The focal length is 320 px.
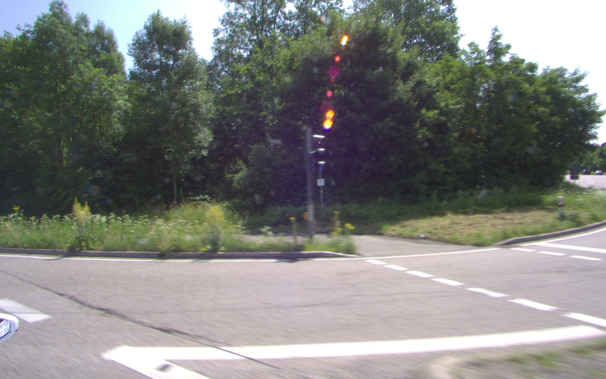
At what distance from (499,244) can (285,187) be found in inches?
389

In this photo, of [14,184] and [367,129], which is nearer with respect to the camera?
[367,129]

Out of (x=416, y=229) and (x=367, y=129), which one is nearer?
(x=416, y=229)

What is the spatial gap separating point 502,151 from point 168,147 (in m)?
23.2

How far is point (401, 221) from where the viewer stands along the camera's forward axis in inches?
559

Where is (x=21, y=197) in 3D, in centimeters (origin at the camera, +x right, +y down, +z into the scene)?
(-1852, 48, 2138)

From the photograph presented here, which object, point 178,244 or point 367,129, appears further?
point 367,129

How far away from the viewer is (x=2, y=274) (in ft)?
21.4

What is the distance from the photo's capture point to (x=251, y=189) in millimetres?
16502

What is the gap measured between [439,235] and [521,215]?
701 cm

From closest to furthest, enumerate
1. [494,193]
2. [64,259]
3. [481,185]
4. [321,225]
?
[64,259] → [321,225] → [494,193] → [481,185]

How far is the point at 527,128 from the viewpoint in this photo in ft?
63.9

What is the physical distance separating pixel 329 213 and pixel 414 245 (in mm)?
4940

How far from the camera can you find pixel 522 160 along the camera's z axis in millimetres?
22284

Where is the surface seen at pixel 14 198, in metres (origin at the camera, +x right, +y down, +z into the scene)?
(-18.97, 0.57, 21.40)

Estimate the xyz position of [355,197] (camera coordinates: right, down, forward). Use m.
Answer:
(2.78, 0.39, 17.07)

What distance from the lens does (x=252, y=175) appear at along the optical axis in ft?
57.1

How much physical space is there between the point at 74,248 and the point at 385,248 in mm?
8625

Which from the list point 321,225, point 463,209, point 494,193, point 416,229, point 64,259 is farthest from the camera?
point 494,193

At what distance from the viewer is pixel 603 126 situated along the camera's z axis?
23.1 m

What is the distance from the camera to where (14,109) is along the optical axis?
70.9ft

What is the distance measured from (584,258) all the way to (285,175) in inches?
466

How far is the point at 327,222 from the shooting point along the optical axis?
46.3 ft
